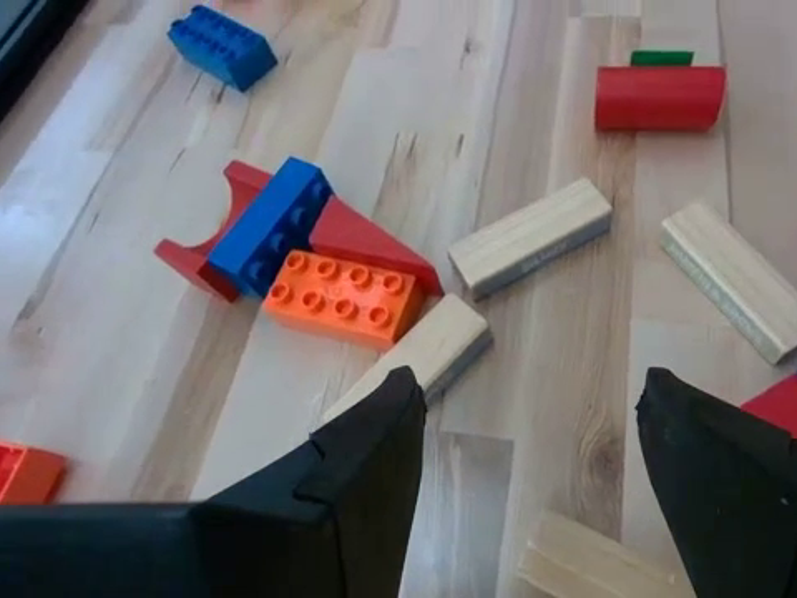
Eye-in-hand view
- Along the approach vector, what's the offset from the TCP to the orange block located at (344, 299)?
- Roughly 12.3 cm
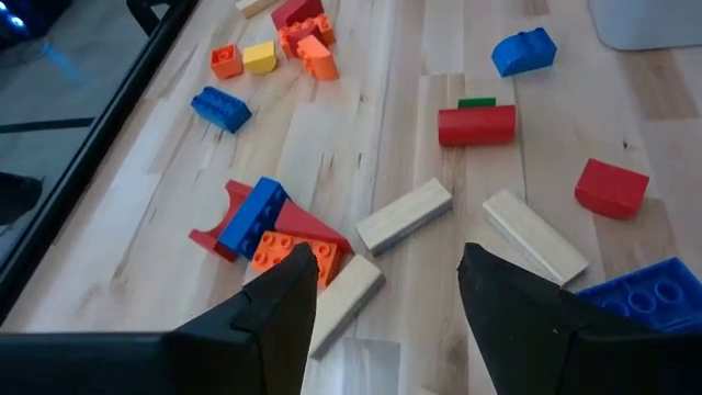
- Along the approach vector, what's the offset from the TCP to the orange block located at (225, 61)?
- Roughly 35.5 cm
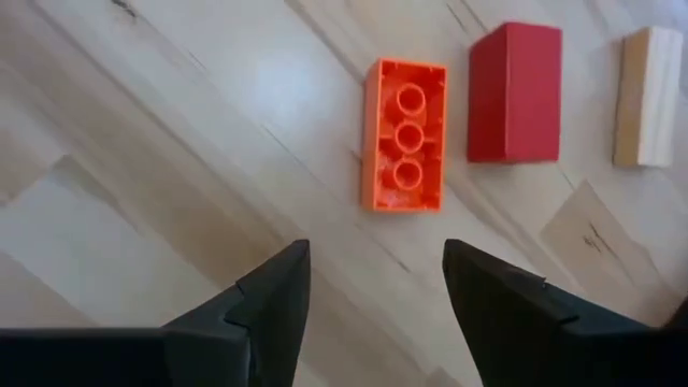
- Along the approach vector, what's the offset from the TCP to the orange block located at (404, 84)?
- Roughly 6.5 cm
